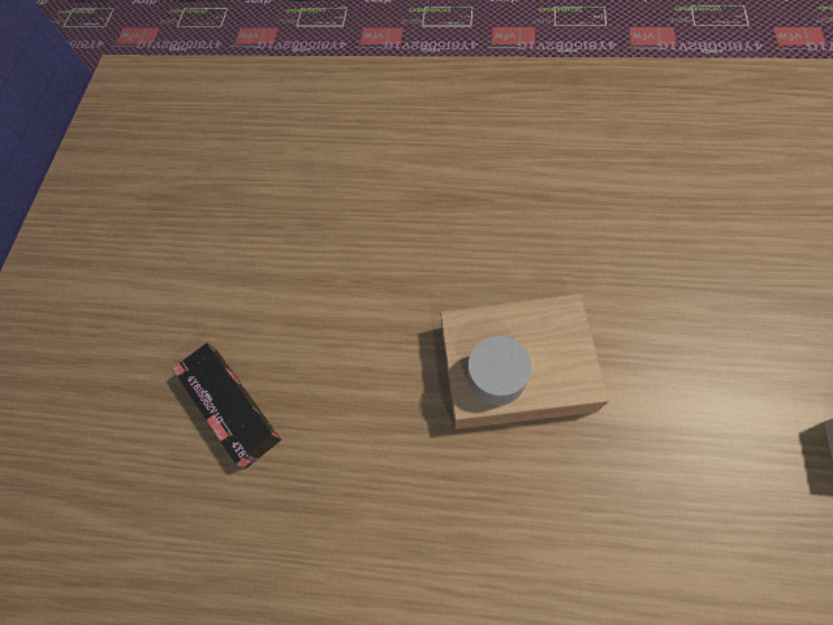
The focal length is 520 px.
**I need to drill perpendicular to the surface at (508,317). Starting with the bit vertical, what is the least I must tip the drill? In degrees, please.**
0

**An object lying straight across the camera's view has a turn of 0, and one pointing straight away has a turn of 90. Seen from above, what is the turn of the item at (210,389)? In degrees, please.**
50

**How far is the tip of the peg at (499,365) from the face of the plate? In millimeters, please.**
26

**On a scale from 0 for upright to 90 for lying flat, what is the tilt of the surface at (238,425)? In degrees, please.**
90

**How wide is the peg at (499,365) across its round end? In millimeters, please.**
41

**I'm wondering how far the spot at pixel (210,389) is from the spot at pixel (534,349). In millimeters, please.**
243

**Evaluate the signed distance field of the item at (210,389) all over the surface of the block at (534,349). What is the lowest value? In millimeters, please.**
131

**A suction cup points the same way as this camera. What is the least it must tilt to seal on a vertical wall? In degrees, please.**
66

